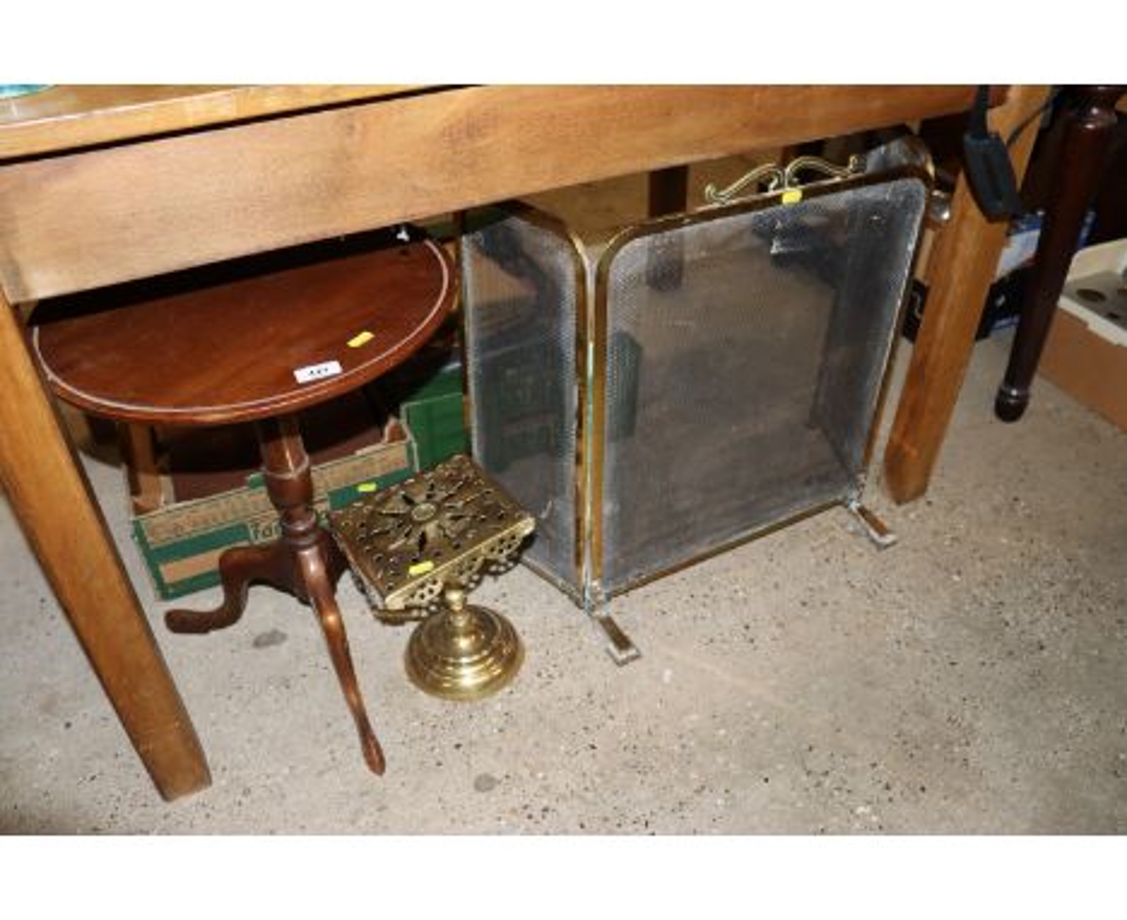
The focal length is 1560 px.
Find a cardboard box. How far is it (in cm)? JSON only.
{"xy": [239, 494], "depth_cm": 205.6}
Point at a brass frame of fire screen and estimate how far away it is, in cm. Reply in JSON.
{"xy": [598, 343], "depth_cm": 181.1}
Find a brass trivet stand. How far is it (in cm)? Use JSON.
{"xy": [439, 571], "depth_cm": 187.1}
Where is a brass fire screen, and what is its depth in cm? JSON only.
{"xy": [685, 367], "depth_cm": 195.4}
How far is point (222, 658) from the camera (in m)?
2.07
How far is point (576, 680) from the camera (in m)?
2.04
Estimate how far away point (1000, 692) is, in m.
2.03
